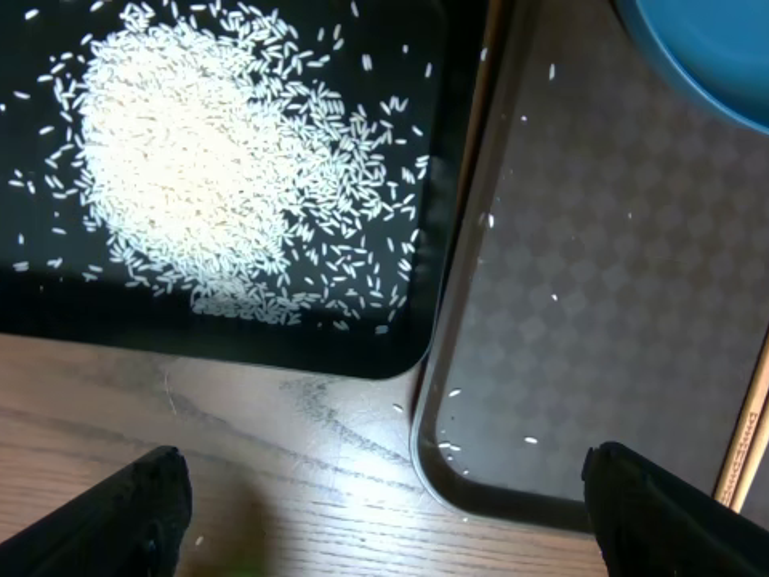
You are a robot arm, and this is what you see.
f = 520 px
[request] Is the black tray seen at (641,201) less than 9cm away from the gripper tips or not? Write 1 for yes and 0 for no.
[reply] 0
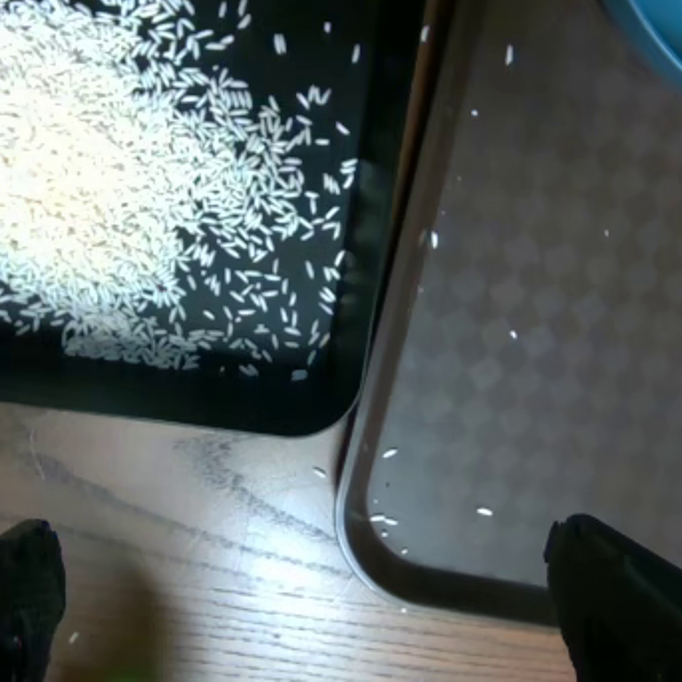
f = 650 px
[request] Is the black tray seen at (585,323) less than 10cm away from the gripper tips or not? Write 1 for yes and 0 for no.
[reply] 0
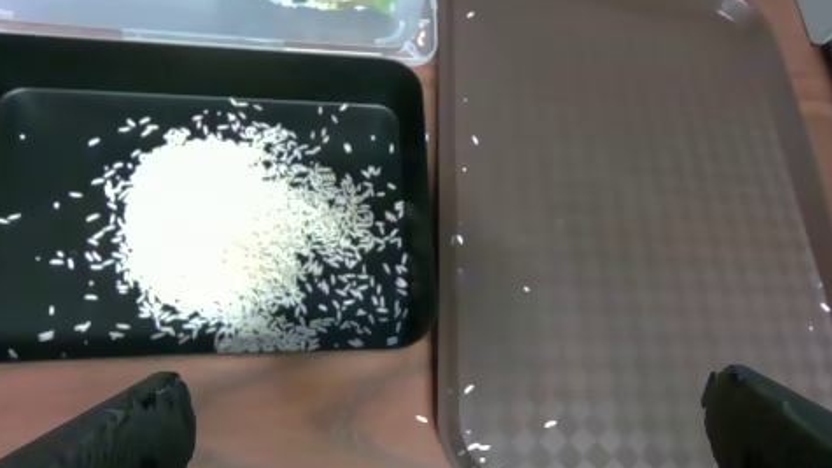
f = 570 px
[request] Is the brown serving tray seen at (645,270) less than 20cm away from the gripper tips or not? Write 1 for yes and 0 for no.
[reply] 0
